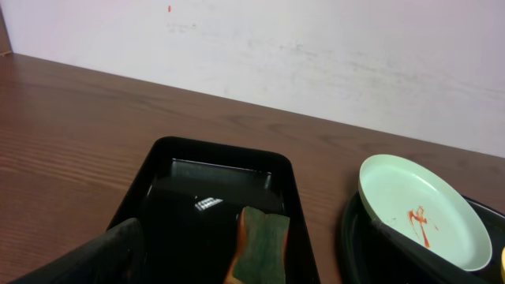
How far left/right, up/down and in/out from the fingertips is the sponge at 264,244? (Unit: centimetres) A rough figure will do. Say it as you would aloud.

right: one centimetre, then down: thirteen centimetres, then forward: eleven centimetres

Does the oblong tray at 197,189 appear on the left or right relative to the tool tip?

left

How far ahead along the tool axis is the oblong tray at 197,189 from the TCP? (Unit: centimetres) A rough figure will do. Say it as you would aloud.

twenty centimetres

